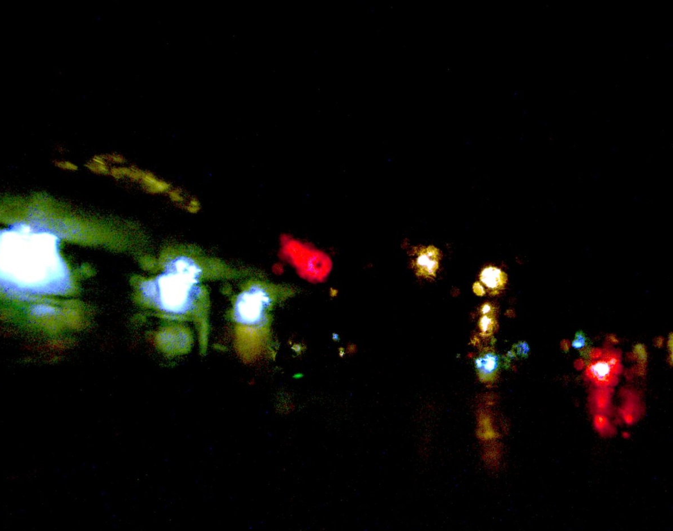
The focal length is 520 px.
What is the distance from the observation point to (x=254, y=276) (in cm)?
1370

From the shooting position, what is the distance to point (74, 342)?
10598 millimetres

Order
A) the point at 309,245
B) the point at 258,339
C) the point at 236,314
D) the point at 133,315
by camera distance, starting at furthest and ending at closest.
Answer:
the point at 309,245 > the point at 258,339 > the point at 236,314 > the point at 133,315

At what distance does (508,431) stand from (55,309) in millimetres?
8493

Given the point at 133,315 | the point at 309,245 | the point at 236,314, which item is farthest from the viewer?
the point at 309,245

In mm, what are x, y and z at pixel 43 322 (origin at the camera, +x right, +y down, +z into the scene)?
(-4622, 1032, 10047)

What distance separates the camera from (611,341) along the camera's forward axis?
33412 millimetres

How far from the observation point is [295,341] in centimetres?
5595

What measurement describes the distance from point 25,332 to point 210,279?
4.75 metres

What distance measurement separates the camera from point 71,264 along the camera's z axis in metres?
10.8

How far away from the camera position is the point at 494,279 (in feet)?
157

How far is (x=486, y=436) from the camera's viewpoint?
9704 millimetres

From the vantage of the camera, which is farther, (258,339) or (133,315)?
(258,339)

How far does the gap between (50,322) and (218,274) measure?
3826 mm

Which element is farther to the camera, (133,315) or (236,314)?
(236,314)

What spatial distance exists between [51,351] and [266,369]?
28.3 feet

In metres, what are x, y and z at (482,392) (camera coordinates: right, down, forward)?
(5.96, 5.16, 20.46)

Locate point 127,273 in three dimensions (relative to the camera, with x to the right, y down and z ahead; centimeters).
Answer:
(-403, 28, 1212)

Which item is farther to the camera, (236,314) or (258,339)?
(258,339)

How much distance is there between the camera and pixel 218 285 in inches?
585

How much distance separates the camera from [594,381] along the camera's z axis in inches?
895

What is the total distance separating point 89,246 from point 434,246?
3844cm

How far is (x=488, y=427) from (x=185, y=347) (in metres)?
7.60
